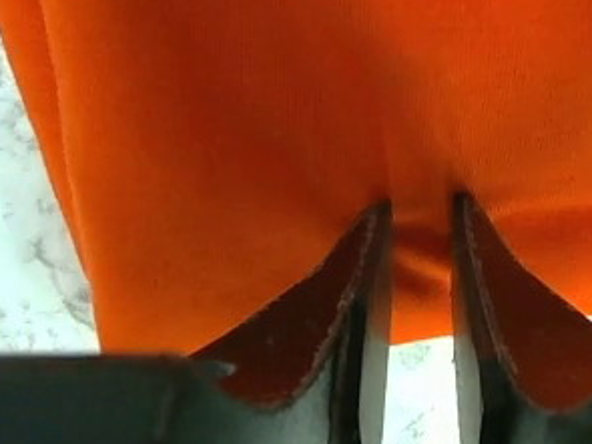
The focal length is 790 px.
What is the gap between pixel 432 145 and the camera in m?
0.135

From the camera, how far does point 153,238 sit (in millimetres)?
136

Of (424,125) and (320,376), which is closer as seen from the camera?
(320,376)

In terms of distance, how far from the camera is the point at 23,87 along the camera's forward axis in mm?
128

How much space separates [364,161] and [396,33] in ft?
0.081

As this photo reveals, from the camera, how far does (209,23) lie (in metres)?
0.119

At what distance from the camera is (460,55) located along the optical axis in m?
0.123

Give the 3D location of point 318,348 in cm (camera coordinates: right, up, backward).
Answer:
(0.3, -1.3, -8.5)

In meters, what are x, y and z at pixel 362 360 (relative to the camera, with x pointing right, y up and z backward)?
(0.007, -0.015, -0.086)

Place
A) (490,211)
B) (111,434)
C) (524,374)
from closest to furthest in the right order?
(111,434)
(524,374)
(490,211)

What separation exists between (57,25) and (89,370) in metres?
0.089

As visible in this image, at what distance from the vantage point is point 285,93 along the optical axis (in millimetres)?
127

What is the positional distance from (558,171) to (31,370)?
115 mm

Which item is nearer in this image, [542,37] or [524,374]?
[524,374]

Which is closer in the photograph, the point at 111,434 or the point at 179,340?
the point at 111,434

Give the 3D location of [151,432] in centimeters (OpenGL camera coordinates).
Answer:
(-0.6, -0.9, -3.6)

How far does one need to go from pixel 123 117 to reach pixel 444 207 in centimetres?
5.8

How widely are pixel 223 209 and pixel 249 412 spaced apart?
0.304 ft

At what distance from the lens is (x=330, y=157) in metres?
0.136

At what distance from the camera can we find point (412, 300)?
15.7 centimetres

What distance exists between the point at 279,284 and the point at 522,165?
4.9cm

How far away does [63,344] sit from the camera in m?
0.162

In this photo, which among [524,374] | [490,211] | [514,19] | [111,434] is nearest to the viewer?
[111,434]
